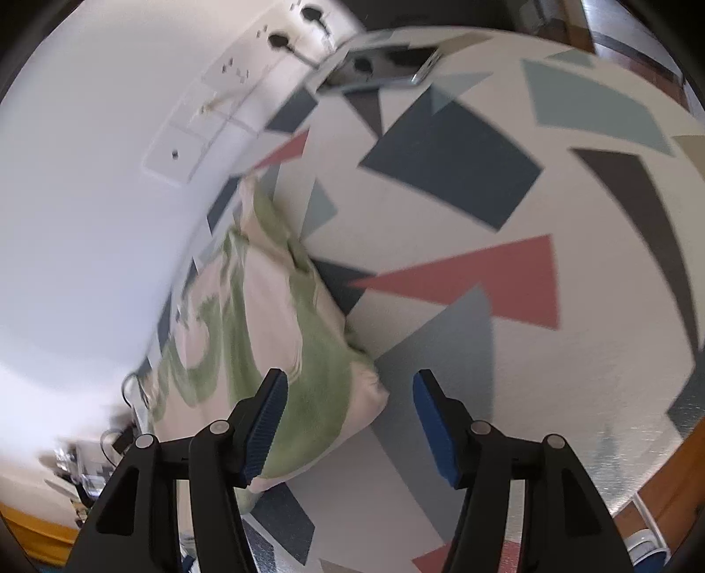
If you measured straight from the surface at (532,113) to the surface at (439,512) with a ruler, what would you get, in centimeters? Just about 27.6 cm.
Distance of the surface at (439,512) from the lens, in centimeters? I'd say 12.0 cm.
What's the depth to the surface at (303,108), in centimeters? Depth: 30.9 cm.
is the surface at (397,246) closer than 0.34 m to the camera Yep.
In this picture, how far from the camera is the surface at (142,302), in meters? The camera is 0.449 m from the surface at (142,302).
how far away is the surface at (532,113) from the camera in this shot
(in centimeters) 12.9 cm from the camera.
